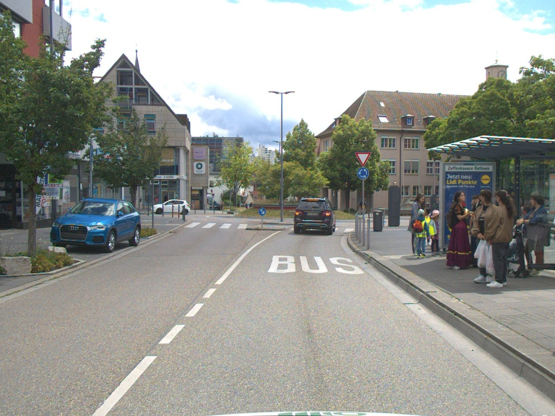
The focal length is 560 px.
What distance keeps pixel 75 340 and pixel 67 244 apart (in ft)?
38.2

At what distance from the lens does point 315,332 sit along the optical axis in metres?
6.82

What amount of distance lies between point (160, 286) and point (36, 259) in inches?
177

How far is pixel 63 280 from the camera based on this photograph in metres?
11.9

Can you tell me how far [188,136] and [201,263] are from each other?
5591 cm

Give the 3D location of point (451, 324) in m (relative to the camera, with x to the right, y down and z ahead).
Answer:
(2.30, 1.47, 7.35)

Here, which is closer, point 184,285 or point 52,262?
point 184,285

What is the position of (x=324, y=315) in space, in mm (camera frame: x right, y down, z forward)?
(658, 1424, 7766)

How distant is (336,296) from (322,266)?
449 cm

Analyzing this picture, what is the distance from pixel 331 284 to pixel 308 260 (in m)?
4.46

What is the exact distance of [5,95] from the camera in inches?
467

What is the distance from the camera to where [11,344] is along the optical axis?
6318 mm

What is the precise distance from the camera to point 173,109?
63.5 metres

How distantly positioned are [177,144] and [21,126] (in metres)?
51.7

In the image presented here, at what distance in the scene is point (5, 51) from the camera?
12.5 metres

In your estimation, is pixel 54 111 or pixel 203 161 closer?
pixel 54 111

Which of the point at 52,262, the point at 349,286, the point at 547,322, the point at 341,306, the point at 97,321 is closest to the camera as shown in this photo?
the point at 547,322

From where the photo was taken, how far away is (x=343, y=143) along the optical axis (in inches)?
2864

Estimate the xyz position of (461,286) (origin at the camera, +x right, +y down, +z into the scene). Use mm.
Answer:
(3094, 1261, 9367)

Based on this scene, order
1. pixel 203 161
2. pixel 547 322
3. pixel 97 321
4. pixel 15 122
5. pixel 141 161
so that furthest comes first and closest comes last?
pixel 203 161, pixel 141 161, pixel 15 122, pixel 97 321, pixel 547 322

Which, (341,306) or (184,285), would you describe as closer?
(341,306)

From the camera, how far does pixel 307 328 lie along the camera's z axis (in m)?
7.14

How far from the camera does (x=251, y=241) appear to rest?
22440 millimetres
